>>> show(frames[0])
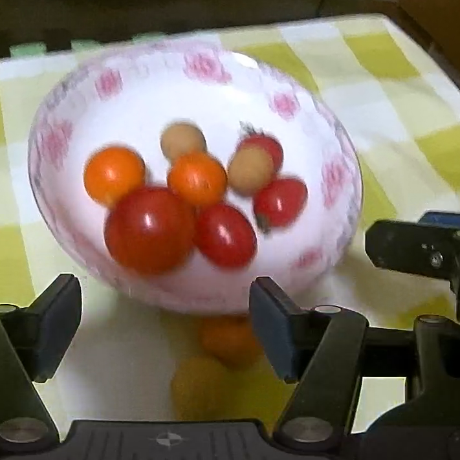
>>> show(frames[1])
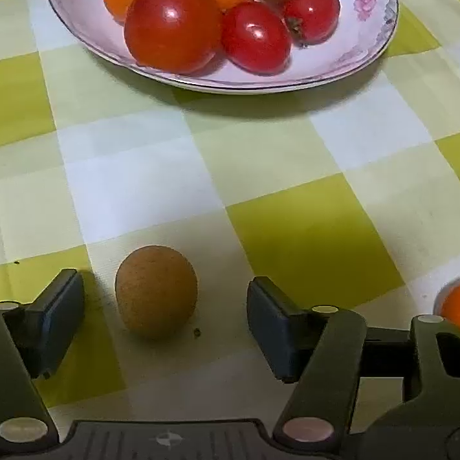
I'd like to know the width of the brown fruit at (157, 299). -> roughly 0.026 metres
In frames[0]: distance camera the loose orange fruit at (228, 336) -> roughly 0.202 metres
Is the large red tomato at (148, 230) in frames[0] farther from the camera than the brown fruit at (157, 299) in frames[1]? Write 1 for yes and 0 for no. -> 1
